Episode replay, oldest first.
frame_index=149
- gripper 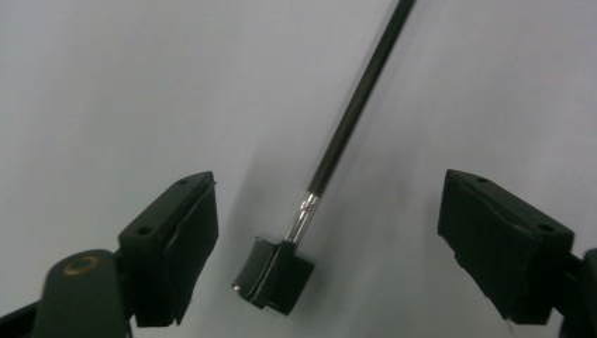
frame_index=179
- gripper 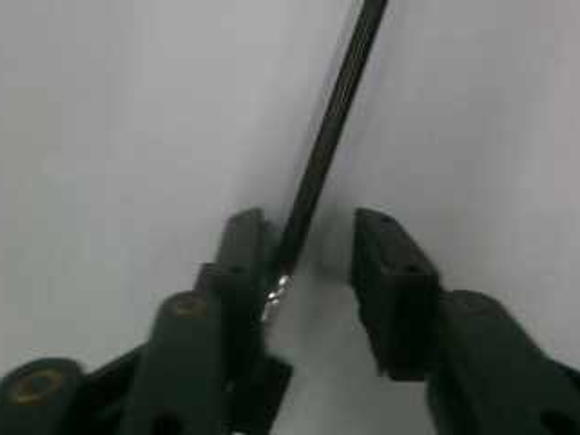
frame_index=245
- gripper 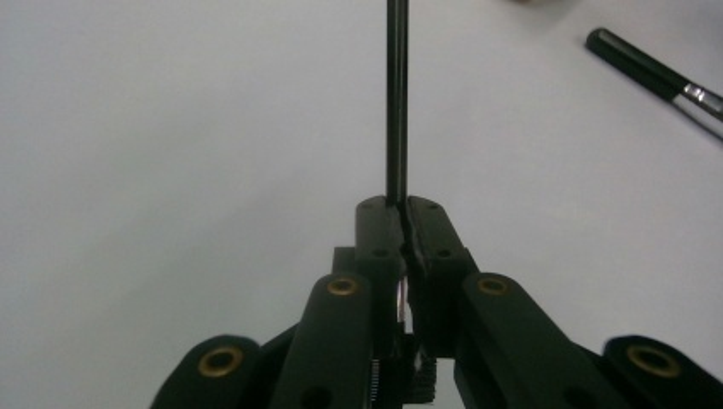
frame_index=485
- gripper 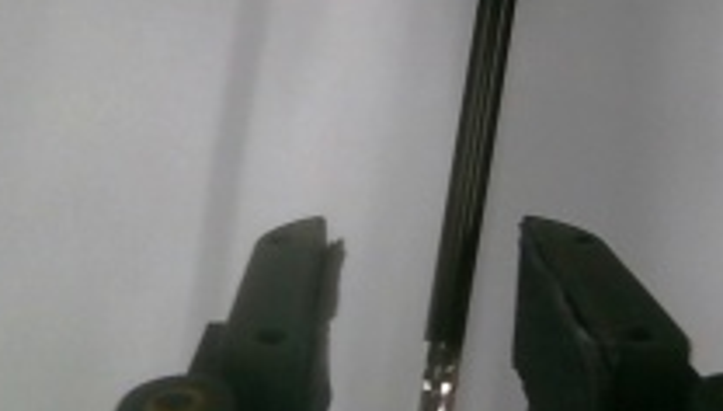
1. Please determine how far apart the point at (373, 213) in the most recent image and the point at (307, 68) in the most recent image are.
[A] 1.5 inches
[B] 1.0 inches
A
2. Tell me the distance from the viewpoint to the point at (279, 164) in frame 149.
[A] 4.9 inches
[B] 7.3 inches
A
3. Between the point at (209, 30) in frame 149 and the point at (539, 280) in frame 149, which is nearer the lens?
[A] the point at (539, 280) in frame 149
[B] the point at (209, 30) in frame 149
A
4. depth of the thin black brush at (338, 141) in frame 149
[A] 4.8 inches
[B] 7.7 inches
A
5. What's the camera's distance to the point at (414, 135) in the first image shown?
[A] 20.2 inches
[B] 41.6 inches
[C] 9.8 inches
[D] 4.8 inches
D
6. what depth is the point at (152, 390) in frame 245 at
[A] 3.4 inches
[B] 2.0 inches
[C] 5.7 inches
C
